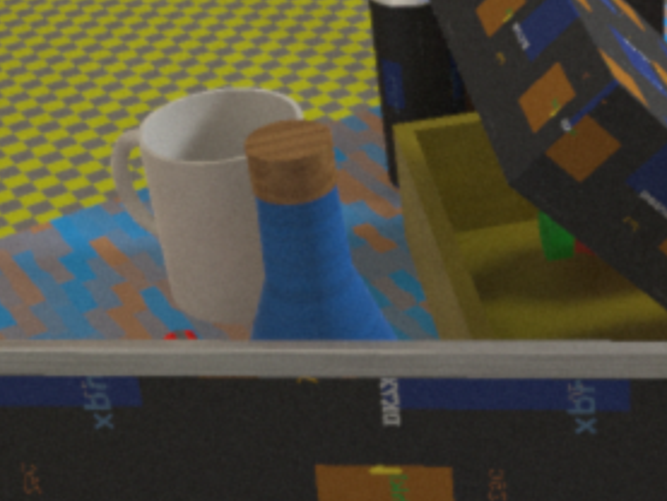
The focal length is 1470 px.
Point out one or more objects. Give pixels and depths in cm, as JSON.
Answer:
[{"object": "mug", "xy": [203, 196], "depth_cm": 79.5}, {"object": "box", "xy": [612, 126], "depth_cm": 57.7}]

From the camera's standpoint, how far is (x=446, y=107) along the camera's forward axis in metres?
0.899

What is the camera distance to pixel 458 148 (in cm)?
85.7

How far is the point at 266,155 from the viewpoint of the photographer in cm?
50.4

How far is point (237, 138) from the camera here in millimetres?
873

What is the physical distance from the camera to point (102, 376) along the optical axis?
468mm

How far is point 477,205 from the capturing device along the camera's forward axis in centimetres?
87.9

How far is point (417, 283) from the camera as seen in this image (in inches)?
33.47
